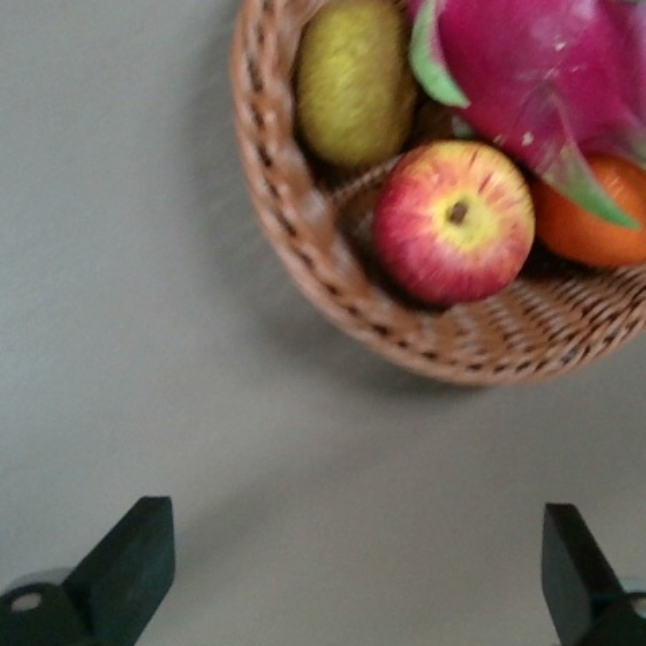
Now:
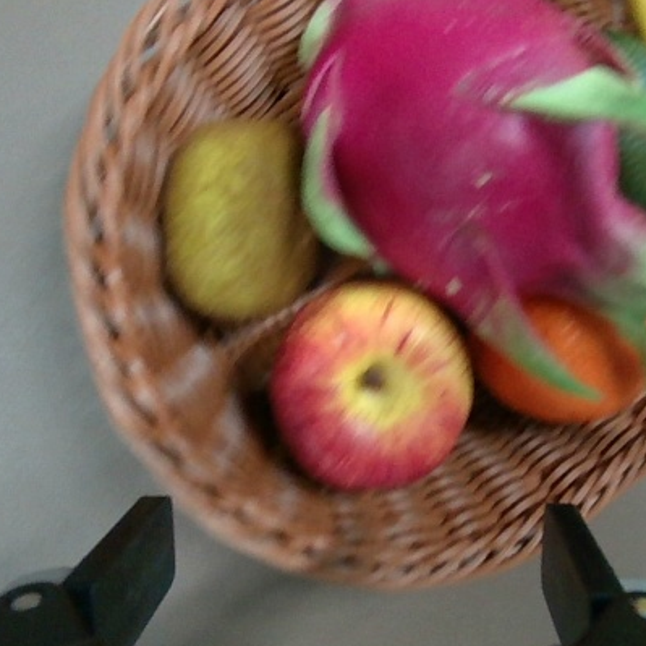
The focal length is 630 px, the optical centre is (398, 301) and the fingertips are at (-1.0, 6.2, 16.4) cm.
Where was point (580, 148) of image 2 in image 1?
[638, 24]
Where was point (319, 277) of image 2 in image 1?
[412, 140]
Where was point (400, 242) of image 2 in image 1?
[490, 97]
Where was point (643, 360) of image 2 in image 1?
out of view
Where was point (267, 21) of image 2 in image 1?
out of view
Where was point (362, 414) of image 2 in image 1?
[450, 239]
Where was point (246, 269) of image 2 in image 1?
[365, 119]
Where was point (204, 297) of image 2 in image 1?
[330, 141]
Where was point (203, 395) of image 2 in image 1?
[324, 225]
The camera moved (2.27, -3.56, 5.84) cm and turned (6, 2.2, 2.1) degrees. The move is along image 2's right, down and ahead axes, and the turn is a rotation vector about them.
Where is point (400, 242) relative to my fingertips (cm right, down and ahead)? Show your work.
In image 1: (490, 97)
Lens distortion: small
Without the rotation = (490, 97) rotated by (-6, -2.2, -2.1) degrees = (457, 166)
Shift in y = 166 - 242 = -76 px
Pixels from centre = 166 - 301 = -135 px
Depth = (focal length * move down - pixels from centre * move ahead) / shift = (630 * (-3.56) - (-135) * 5.84) / (-76) = (-2242.8 - (-788.4)) / (-76) = -1454.4 / (-76) = 19.1 cm
Right of the camera = (x - centre x) * depth / focal length = (400 - 398) * 19.1 / 630 = 0.1 cm
Down from the camera = (y - centre y) * depth / focal length = (242 - 301) * 19.1 / 630 = -1.8 cm
Offset = (right, down, depth) - fingertips = (0.1, -1.8, 19.1) - (-1.0, 6.2, 16.4) = (1.1, -8.0, 2.7) cm
Between the fingers? no
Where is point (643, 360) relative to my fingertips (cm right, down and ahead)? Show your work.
In image 1: out of view, so can't triangulate
Estimated depth ≈ 21.9 cm
Right of the camera = (x - centre x) * depth / focal length = (643 - 398) * 21.9 / 630 = 8.5 cm
Down from the camera = (y - centre y) * depth / focal length = (360 - 301) * 21.9 / 630 = 2.1 cm
Offset = (right, down, depth) - fingertips = (8.5, 2.1, 21.9) - (-1.0, 6.2, 16.4) = (9.5, -4.1, 5.5) cm
Between the fingers? no
